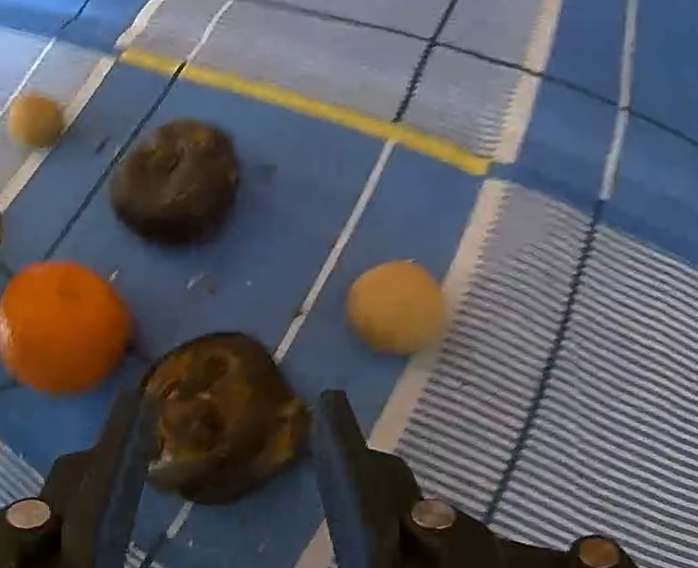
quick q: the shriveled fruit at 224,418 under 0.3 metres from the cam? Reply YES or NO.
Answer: YES
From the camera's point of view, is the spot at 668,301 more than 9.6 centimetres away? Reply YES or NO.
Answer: YES
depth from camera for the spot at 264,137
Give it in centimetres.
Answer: approximately 20.0 centimetres
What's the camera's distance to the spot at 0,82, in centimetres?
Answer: approximately 22.3 centimetres
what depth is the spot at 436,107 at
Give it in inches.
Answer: approximately 7.8 inches
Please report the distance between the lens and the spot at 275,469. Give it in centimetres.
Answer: approximately 14.1 centimetres
